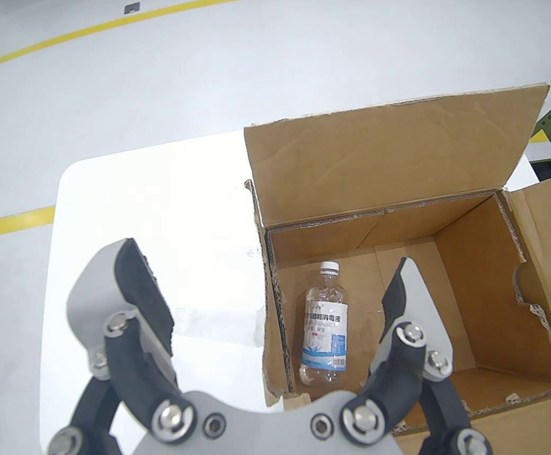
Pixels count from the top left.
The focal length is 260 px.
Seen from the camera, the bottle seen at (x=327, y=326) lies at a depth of 14 in.
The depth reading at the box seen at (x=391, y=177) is 11 in.
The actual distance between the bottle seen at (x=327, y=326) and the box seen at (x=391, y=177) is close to 8 in.
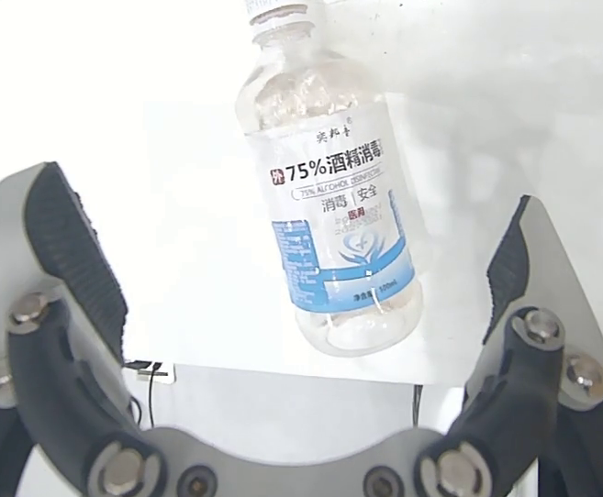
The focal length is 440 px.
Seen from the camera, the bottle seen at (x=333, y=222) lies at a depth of 8 in.
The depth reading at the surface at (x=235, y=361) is 12 in.
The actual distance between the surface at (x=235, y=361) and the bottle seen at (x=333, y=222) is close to 6 in.
